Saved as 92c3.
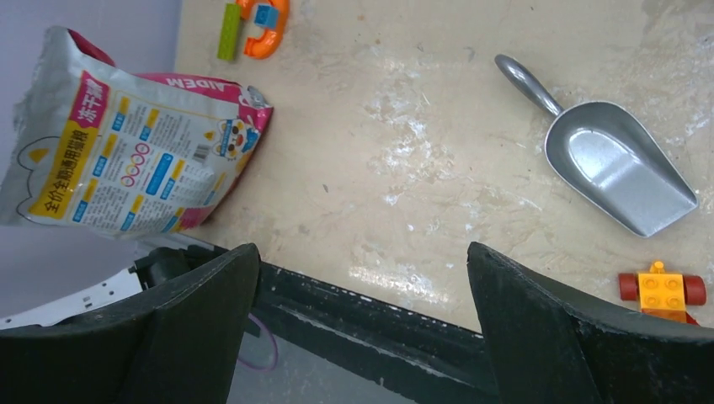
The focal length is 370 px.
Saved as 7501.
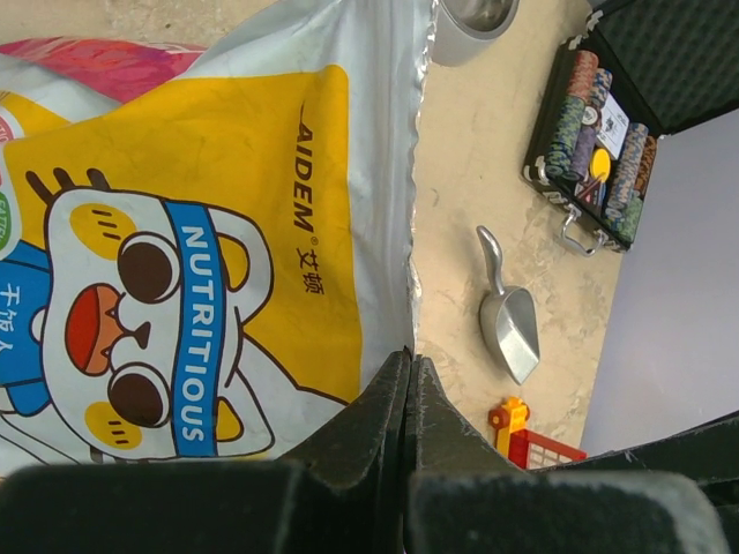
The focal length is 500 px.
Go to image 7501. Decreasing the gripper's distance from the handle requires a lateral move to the right.
